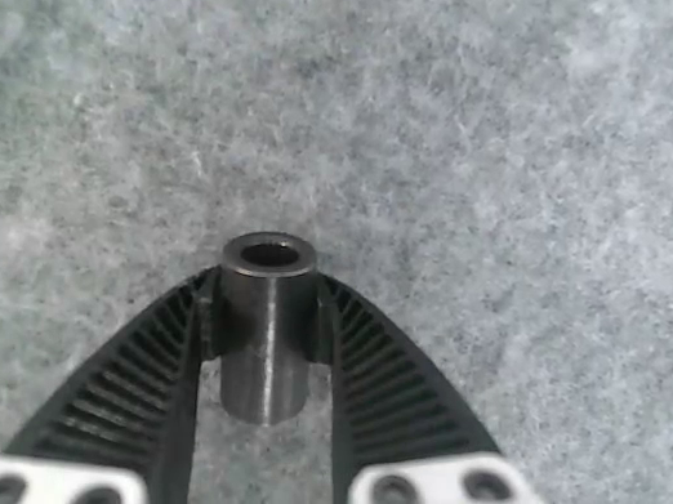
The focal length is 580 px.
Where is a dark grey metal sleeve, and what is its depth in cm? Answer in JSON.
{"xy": [267, 268], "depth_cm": 11.0}
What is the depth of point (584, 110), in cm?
13.4
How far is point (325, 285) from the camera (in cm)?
12.2
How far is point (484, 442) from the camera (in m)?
0.082
